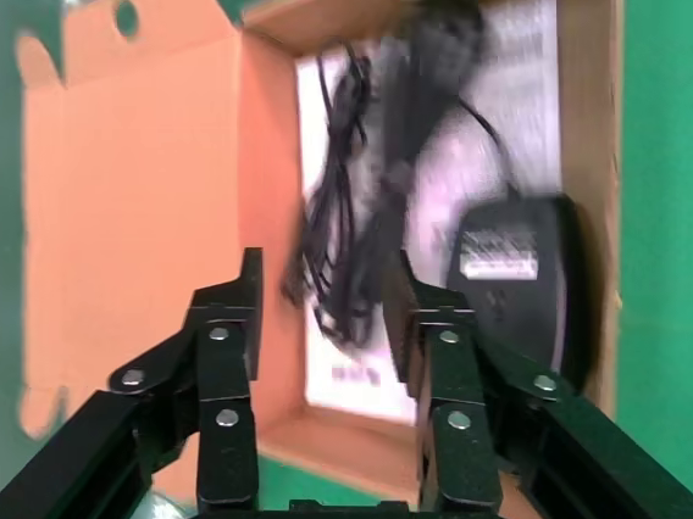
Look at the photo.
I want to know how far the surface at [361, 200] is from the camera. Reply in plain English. The camera sees the surface at [361, 200] at a depth of 30.5 cm.
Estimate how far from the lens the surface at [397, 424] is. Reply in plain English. The depth at the surface at [397, 424] is 29.9 cm.
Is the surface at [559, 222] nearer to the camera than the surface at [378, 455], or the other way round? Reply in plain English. Checking the surface at [378, 455] against the surface at [559, 222], the one with less depth is the surface at [559, 222].
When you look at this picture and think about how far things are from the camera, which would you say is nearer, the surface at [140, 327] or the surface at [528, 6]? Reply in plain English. In the depth comparison of the surface at [140, 327] and the surface at [528, 6], the closer one is the surface at [528, 6].
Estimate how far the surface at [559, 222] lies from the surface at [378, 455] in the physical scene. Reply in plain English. Going straight from the surface at [378, 455] to the surface at [559, 222] covers 14.9 cm.
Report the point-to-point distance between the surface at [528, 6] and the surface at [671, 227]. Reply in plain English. The estimated distance from the surface at [671, 227] to the surface at [528, 6] is 11.6 cm.
